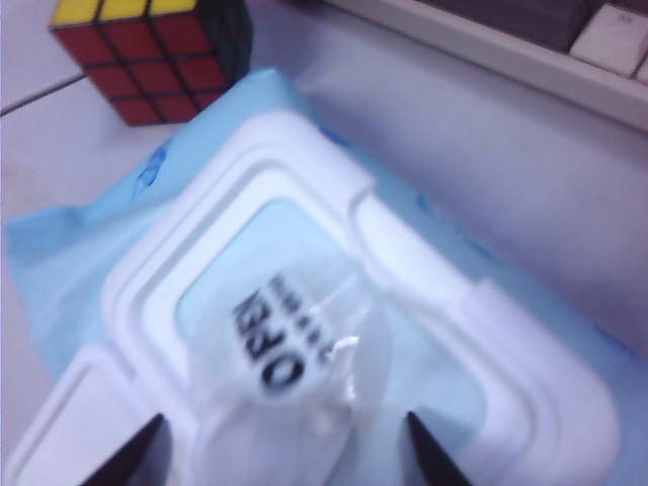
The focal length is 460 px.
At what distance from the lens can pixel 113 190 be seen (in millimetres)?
175

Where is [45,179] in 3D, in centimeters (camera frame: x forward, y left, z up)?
(21.8, 13.4, 2.9)

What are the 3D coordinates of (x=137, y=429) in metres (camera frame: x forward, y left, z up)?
(0.121, 0.050, -0.049)

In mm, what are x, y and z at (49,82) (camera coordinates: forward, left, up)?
(244, 148, 84)

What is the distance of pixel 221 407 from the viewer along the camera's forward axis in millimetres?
109

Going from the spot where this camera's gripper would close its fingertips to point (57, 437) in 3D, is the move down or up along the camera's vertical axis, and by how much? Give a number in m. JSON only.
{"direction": "down", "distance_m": 0.020}

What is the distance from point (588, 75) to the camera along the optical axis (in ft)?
0.549

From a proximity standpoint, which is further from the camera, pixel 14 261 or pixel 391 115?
pixel 391 115

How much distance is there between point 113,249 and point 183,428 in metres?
0.058

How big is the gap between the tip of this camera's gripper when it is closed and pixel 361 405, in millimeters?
17

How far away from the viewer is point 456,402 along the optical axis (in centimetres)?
9.8

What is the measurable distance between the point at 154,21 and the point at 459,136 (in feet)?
0.419

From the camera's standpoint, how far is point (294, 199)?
0.120m

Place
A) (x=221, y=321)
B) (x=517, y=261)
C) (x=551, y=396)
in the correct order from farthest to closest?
(x=517, y=261)
(x=221, y=321)
(x=551, y=396)

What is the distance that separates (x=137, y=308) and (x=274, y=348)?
4.3 cm

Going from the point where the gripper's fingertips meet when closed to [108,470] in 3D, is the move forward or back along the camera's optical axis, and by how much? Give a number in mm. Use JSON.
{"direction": "back", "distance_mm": 19}

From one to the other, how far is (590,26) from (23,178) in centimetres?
25.1

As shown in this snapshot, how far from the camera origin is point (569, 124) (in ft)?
0.623

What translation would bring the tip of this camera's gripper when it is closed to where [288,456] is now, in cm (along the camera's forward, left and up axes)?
(0.7, 0.0, -1.1)

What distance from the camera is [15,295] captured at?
0.635ft

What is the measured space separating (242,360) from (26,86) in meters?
0.224

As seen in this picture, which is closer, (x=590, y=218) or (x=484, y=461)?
(x=484, y=461)

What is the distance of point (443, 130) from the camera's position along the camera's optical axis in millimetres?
199

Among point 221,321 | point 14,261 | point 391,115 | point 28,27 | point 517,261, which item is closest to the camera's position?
point 221,321

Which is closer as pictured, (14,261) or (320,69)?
(14,261)

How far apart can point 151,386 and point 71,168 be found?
144 mm

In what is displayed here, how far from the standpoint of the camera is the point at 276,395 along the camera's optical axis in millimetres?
105
